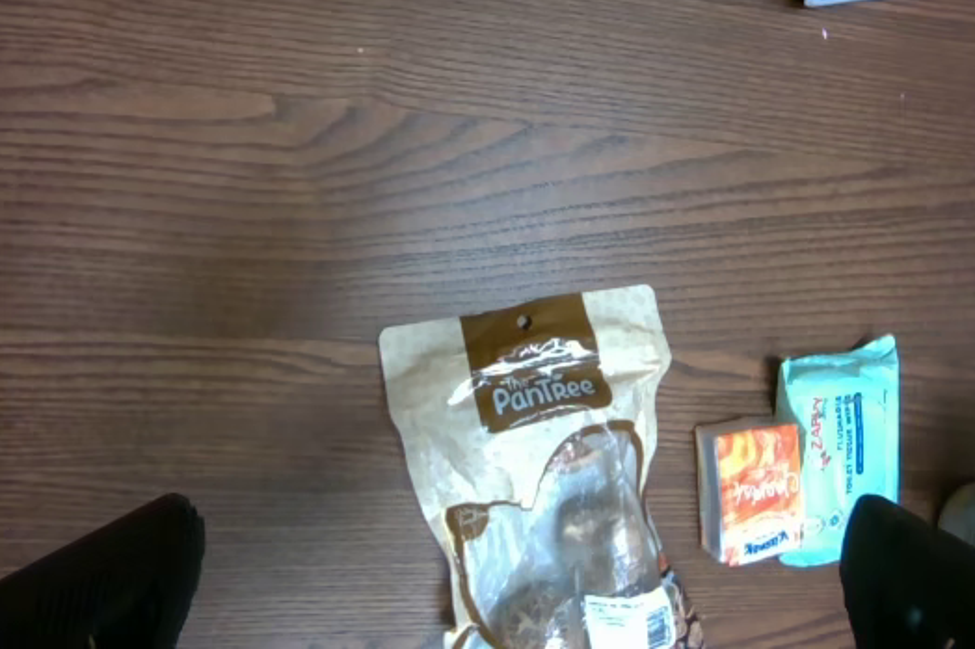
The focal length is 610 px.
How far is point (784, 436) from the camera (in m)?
0.338
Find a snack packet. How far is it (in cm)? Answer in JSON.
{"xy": [520, 382], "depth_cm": 31.0}
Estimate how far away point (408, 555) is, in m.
0.325
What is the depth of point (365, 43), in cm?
30.9
